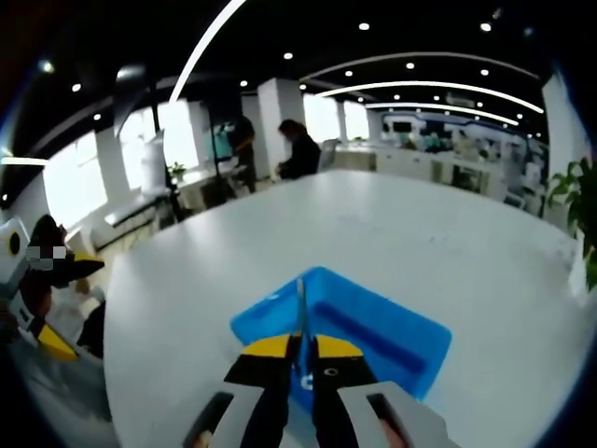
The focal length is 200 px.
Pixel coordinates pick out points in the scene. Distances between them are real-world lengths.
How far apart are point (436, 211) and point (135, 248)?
932mm

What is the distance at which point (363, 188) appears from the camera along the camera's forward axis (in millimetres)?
714

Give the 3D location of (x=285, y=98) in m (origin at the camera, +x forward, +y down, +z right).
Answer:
(3.085, -2.700, -0.288)

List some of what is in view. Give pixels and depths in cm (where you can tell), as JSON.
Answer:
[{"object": "container", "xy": [393, 335], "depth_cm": 16.8}, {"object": "tweezers", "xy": [301, 313]}]

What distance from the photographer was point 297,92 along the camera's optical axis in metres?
3.178

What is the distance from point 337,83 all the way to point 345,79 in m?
0.241

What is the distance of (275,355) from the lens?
8.0cm

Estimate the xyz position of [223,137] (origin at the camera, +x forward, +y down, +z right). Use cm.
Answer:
(145.1, -87.6, -66.9)

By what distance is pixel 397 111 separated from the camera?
4256 mm

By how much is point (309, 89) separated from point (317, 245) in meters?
5.233

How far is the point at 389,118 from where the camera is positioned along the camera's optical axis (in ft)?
14.927

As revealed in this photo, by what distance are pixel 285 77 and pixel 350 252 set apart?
4074 mm

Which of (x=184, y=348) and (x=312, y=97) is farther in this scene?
(x=312, y=97)

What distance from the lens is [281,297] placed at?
20.3cm

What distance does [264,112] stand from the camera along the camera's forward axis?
3366mm

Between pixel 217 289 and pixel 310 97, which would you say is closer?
pixel 217 289

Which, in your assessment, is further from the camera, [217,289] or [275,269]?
[275,269]

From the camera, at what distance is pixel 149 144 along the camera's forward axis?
58.2 cm
